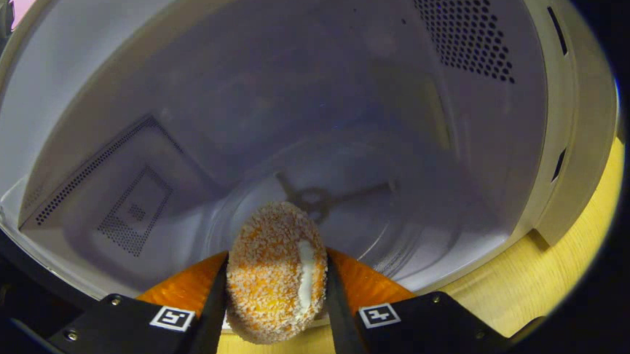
Tell me the distance from the viewpoint to the spot at pixel (167, 191). Measure in centimetres. Roughly is fine.
=> ~26 centimeters
Looking at this photo, what's the depth of the spot at pixel (445, 247), in centimetres? Roughly is fine.
=> ~13 centimeters
I'd like to know the distance between the spot at pixel (275, 304) and the food at (275, 271). Measure in centimetres. Roughly is fine.
=> ~2 centimeters
Let me check the distance from the spot at pixel (448, 215) to the spot at pixel (332, 269). Measure in centimetres. Roughly is fine.
=> ~9 centimeters
